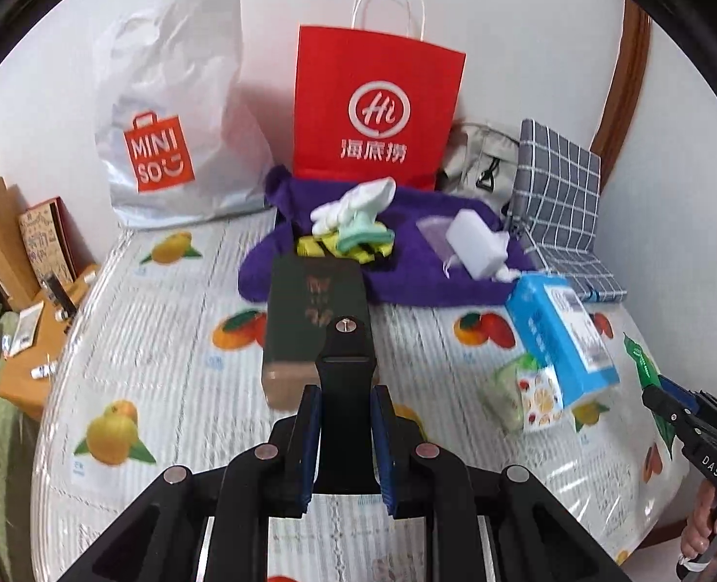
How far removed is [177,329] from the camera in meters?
0.26

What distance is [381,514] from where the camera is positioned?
0.17 m

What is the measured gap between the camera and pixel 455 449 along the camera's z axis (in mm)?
218

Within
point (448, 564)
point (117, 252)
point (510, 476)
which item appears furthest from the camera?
point (117, 252)

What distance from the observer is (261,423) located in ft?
0.69

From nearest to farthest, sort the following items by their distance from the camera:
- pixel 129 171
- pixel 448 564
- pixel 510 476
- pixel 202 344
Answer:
pixel 448 564
pixel 510 476
pixel 202 344
pixel 129 171

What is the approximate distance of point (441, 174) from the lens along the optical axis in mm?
478

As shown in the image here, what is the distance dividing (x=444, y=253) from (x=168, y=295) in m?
0.34

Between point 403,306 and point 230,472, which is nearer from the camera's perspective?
point 230,472

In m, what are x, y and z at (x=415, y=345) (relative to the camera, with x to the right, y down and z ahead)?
(0.057, 0.053, 0.289)

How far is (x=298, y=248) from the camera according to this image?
328 mm

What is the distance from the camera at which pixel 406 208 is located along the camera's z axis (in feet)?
1.49

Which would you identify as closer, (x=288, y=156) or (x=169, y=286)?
(x=169, y=286)

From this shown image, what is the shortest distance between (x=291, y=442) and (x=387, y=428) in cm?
2.9

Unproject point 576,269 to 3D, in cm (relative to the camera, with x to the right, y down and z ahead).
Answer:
(38.8, -4.9, 42.9)

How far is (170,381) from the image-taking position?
219mm

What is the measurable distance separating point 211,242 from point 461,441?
14.18 inches

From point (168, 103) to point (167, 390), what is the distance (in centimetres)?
29.3

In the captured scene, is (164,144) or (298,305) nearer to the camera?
(298,305)

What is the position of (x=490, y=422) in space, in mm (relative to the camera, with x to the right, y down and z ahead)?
(124, 119, 239)

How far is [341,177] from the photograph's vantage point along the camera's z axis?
43.0cm

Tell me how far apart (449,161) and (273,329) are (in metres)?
0.42

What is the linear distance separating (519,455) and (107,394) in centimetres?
38.8
